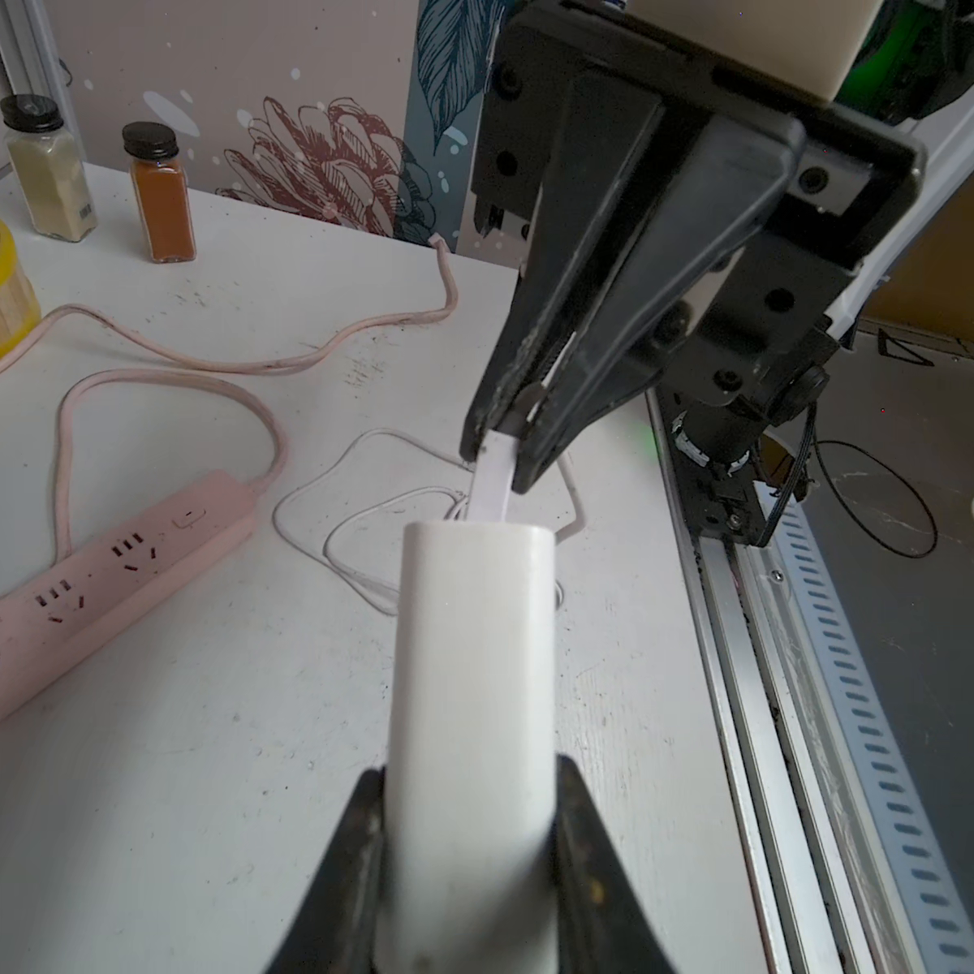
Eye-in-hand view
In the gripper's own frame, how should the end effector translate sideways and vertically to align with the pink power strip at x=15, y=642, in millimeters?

left: 225 mm and down: 111 mm

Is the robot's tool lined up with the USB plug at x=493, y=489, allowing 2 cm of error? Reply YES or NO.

NO

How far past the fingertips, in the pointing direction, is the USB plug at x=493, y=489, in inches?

1.2 in

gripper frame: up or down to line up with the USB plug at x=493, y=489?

up

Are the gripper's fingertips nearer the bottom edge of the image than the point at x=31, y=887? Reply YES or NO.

NO

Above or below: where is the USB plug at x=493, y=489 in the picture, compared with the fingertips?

above

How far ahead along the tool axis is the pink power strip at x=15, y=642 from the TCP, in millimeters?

153 mm

